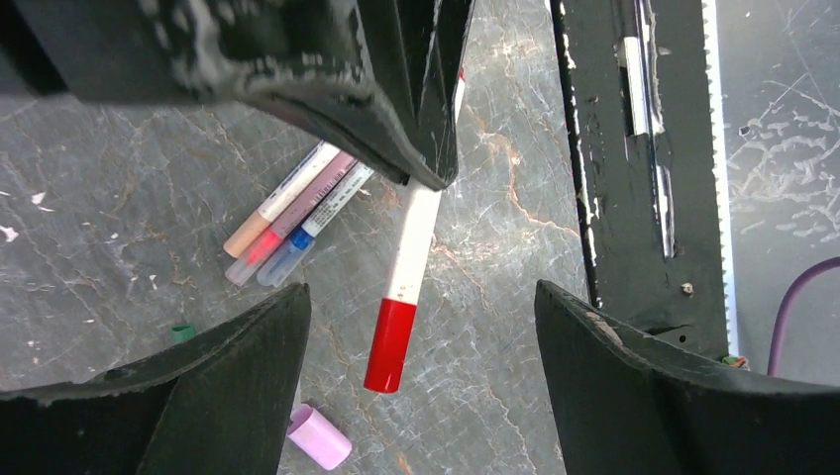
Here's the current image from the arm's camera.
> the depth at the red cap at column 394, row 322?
Measured from the camera, the red cap at column 394, row 322 is 14.2 centimeters away.
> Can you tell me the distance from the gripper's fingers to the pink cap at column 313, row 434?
The Euclidean distance from the gripper fingertips to the pink cap at column 313, row 434 is 17.9 centimeters.
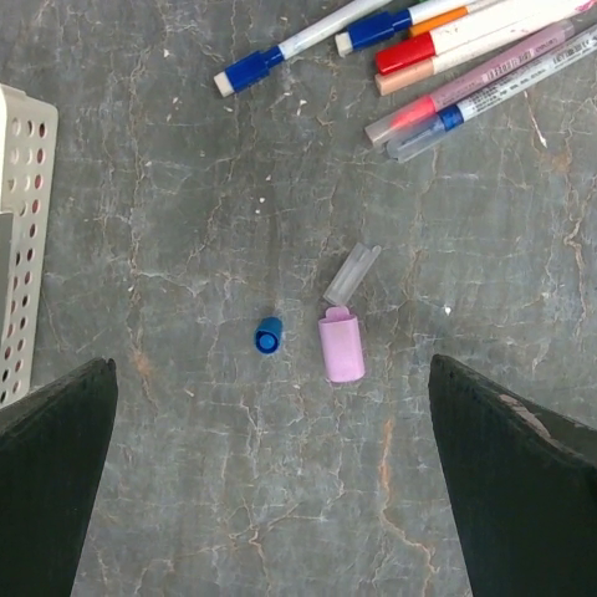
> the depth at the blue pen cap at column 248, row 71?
Measured from the camera, the blue pen cap at column 248, row 71 is 29.8 centimeters away.
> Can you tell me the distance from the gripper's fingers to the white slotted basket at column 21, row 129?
The Euclidean distance from the gripper fingertips to the white slotted basket is 21.5 centimeters.
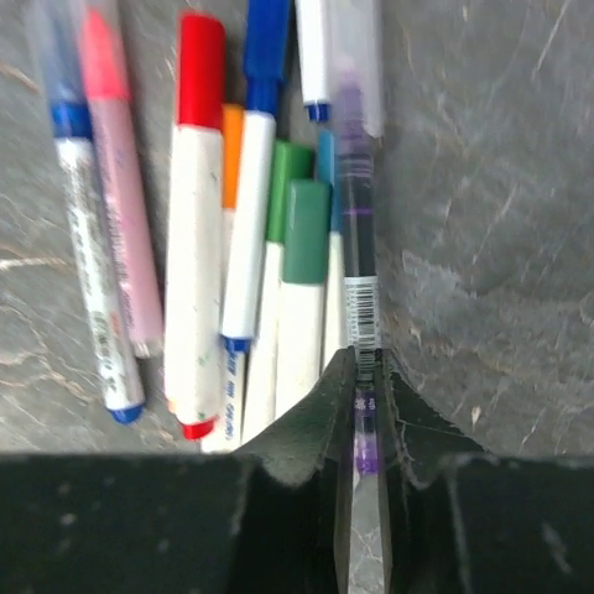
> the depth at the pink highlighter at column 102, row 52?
Measured from the camera, the pink highlighter at column 102, row 52 is 15.7 centimeters away.
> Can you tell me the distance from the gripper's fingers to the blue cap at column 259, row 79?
The Euclidean distance from the gripper fingertips to the blue cap at column 259, row 79 is 8.5 centimeters.
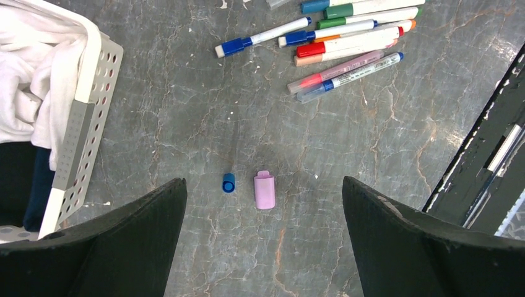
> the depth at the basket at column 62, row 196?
Measured from the camera, the basket is 23.0 centimeters away.
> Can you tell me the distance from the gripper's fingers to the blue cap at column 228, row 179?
The Euclidean distance from the gripper fingertips to the blue cap at column 228, row 179 is 16.4 centimeters.
